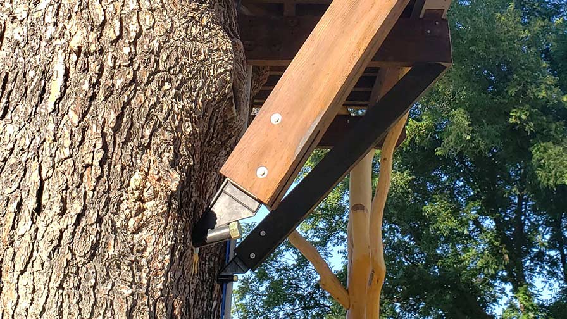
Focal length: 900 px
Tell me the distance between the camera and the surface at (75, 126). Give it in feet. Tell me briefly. The surface at (75, 126) sits 9.1 ft from the camera.
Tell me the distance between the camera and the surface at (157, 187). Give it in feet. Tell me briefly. The surface at (157, 187) sits 9.3 ft from the camera.
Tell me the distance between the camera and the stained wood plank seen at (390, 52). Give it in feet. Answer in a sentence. The stained wood plank seen at (390, 52) sits 13.2 ft from the camera.
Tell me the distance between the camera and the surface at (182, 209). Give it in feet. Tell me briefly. The surface at (182, 209) sits 9.5 ft from the camera.
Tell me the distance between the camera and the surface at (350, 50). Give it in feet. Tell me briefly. The surface at (350, 50) sits 9.4 ft from the camera.
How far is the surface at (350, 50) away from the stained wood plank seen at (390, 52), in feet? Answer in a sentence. The Euclidean distance from the surface at (350, 50) to the stained wood plank seen at (390, 52) measures 3.9 ft.
